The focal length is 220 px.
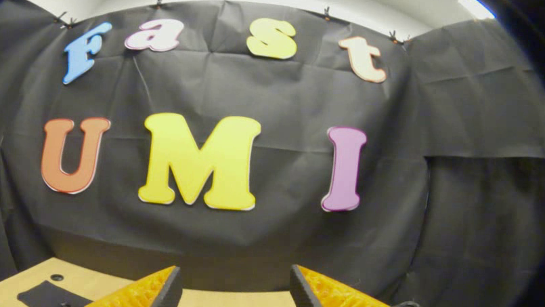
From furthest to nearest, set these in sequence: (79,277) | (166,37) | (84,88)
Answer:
(166,37)
(84,88)
(79,277)

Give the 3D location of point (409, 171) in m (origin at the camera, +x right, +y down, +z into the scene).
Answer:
(0.599, 0.061, 0.808)

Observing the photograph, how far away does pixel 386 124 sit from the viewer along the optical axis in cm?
82.4

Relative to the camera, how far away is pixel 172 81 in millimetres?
695

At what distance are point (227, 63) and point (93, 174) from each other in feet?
2.213

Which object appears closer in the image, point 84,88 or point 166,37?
point 84,88

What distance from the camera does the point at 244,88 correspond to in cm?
74.3

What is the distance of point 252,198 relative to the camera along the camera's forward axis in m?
0.661

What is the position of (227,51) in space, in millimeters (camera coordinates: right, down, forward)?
(-161, -472, 777)

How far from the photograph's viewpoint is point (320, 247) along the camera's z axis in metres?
0.684

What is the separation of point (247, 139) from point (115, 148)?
0.459 metres

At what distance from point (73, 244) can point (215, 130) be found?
2.385 feet

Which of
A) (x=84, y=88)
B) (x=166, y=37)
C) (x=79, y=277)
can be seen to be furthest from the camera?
(x=166, y=37)

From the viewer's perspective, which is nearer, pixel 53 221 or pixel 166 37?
pixel 53 221

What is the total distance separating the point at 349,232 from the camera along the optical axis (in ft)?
2.334

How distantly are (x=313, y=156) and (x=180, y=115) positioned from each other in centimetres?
47.0

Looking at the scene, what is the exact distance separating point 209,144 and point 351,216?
22.35 inches

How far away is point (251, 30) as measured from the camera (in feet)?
2.655

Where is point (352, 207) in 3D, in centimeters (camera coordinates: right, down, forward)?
(29.2, 20.8, 72.3)

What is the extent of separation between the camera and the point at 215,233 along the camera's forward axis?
24.09 inches

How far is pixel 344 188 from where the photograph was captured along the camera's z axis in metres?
0.727

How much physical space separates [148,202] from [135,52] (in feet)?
2.319

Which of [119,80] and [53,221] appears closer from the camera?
[53,221]
